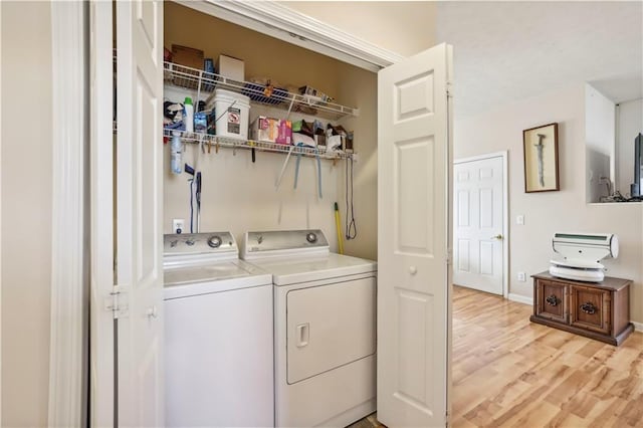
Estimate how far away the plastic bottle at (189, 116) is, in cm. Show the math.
Edges: (188, 96), (189, 132)
True size: about 20.3 cm
Size in pixels = sqrt((189 - 188)^2 + (132 - 96)^2) = 36 px
Focal length: about 310 px
Depth = focal length * true size / size in pixels = 310 * 20.3 / 36 = 174.8 cm
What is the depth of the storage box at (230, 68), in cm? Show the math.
Edges: (231, 56), (231, 80)
True size: about 14.7 cm
Size in pixels = 80 - 56 = 24 px
Depth = focal length * true size / size in pixels = 310 * 14.7 / 24 = 189.9 cm
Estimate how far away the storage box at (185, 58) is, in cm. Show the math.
Edges: (171, 53), (203, 60)
True size: about 19.4 cm
Size in pixels = sqrt((203 - 171)^2 + (60 - 53)^2) = 33 px
Depth = focal length * true size / size in pixels = 310 * 19.4 / 33 = 182.2 cm
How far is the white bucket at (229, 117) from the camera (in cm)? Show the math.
Edges: (231, 91), (231, 138)
True size: about 28.1 cm
Size in pixels = 138 - 91 = 47 px
Depth = focal length * true size / size in pixels = 310 * 28.1 / 47 = 185.3 cm
